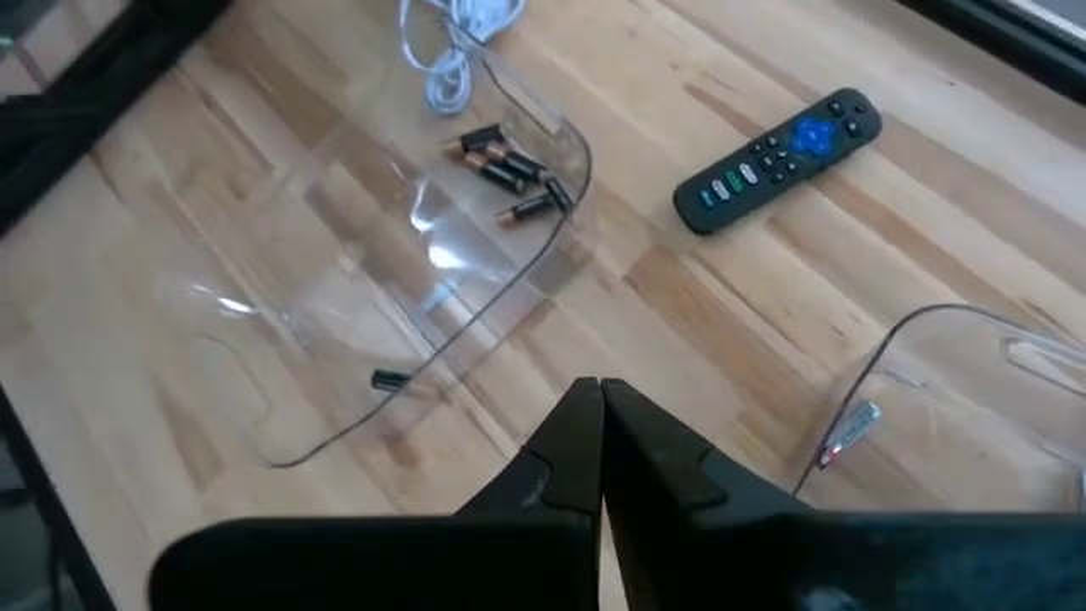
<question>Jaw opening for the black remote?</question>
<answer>around 0.039 metres</answer>
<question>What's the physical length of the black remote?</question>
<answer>around 0.140 metres</answer>
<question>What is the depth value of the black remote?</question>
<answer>around 0.358 metres</answer>
